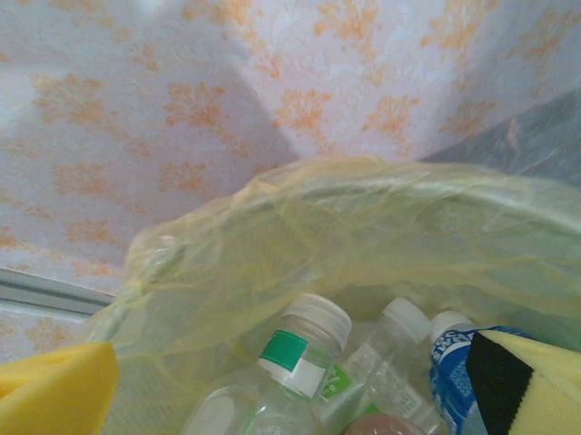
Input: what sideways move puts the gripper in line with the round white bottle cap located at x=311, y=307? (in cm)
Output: Probably 1.2 centimetres right.
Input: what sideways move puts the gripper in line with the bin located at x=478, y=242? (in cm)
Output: Probably 6.1 centimetres right.
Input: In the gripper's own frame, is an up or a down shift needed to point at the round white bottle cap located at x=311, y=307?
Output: Move down.
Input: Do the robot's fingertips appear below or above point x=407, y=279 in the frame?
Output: The robot's fingertips appear below point x=407, y=279 in the frame.
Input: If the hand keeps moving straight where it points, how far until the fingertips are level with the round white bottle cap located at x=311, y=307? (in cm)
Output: Looks like 9.5 centimetres.
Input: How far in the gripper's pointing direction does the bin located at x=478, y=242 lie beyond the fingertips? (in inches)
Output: Around 1.3 inches forward.
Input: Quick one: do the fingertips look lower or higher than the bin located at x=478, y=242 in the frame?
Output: In the frame, the fingertips appear lower than the bin located at x=478, y=242.
